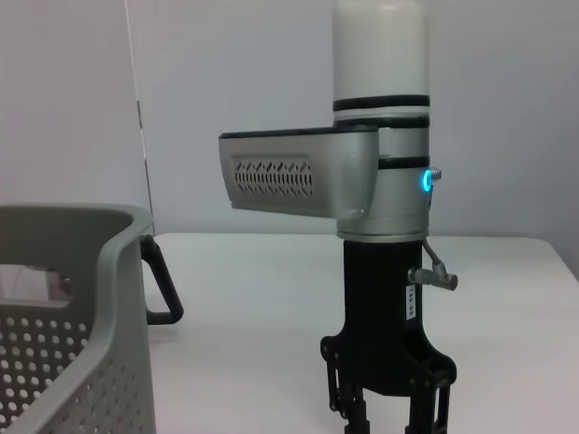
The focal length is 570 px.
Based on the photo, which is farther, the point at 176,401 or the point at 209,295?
the point at 209,295

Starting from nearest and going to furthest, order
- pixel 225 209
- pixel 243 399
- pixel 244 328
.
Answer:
pixel 243 399 < pixel 244 328 < pixel 225 209

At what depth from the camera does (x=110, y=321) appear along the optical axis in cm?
24.2

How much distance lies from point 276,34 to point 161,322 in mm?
459

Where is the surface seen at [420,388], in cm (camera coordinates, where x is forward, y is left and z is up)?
(32.0, -7.3, -9.6)

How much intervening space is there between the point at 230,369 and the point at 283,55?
0.49 m

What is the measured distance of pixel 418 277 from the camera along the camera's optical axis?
32.7cm

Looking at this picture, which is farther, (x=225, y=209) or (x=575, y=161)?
(x=225, y=209)

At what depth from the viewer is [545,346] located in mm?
524

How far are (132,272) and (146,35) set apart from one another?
0.67m

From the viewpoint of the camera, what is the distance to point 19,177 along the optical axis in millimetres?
954

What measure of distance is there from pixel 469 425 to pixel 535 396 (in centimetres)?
7.0

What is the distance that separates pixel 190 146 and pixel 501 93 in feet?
1.51

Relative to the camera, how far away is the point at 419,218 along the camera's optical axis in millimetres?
322

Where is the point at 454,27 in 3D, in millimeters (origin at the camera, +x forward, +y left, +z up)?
(773, -220, 254)

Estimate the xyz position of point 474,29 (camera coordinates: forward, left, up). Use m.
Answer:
(0.769, -0.246, 0.250)

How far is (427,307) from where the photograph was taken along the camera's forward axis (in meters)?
0.61

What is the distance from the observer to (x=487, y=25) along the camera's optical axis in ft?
2.51

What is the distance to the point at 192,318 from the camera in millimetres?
605

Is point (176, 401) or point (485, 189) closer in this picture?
point (176, 401)

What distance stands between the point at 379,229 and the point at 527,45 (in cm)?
56.7

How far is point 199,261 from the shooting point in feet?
2.54

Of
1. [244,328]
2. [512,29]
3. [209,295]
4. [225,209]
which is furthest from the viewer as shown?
[225,209]
